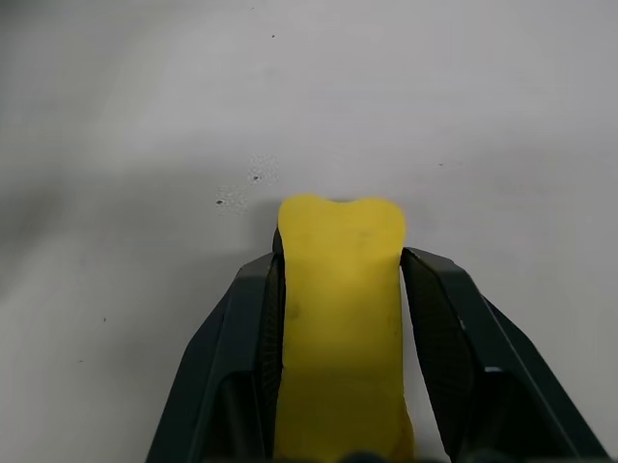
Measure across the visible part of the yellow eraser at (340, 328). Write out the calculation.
Actual span ≈ 2.7 cm
Edges: (284, 328), (401, 328)
Apparent span = 401 - 284 = 117 px
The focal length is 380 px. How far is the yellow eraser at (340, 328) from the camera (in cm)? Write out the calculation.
Depth = focal length · actual span / apparent span = 380 · 2.7 / 117 = 8.8 cm
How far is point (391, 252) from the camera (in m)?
0.096
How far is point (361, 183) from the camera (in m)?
0.125
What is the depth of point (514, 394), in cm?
6.0
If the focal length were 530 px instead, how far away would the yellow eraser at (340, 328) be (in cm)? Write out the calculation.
Depth = focal length · actual span / apparent span = 530 · 2.7 / 117 = 12.2 cm
